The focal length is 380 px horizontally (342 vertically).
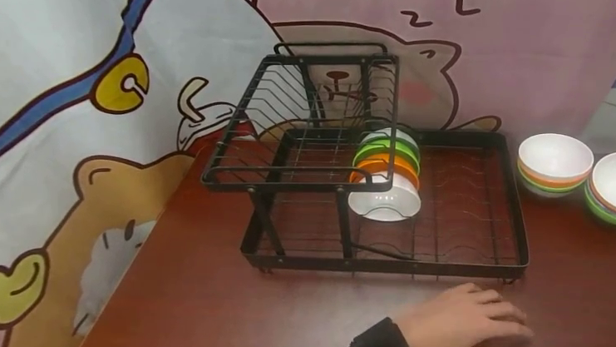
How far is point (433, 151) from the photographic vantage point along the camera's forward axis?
2.340ft

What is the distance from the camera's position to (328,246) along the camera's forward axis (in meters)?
0.636

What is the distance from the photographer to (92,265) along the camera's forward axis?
2.184 feet

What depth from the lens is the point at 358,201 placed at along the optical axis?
0.626 metres

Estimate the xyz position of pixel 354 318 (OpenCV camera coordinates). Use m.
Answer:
(0.067, 0.227, 0.556)

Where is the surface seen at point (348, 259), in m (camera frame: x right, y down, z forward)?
(0.057, 0.133, 0.547)

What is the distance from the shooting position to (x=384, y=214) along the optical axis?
0.630m

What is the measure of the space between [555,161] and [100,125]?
0.671 m

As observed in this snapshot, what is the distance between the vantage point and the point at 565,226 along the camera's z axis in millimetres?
587

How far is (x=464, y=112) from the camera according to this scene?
637 mm

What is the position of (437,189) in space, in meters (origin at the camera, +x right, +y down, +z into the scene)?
(0.228, 0.033, 0.657)

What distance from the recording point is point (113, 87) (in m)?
0.589

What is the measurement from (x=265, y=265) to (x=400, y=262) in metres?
0.206

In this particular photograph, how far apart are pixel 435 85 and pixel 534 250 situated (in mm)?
342

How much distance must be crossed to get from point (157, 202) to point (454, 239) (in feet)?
1.697

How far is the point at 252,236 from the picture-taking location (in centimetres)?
60.7

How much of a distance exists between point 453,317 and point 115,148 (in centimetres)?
53.4
